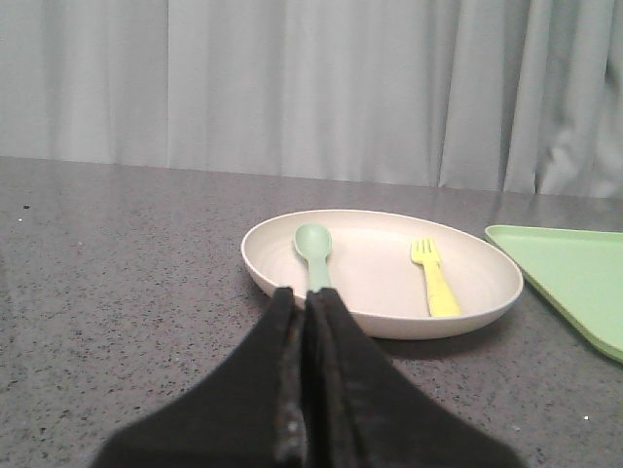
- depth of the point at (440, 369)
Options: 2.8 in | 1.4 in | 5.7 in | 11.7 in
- 11.7 in
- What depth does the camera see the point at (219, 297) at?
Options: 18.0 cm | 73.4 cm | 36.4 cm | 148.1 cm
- 36.4 cm
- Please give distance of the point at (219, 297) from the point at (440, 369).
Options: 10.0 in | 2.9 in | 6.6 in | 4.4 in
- 6.6 in
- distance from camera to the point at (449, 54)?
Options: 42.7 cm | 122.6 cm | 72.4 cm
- 72.4 cm
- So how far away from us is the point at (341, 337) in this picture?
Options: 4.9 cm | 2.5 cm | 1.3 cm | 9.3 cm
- 9.3 cm
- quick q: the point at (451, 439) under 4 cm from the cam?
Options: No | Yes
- No
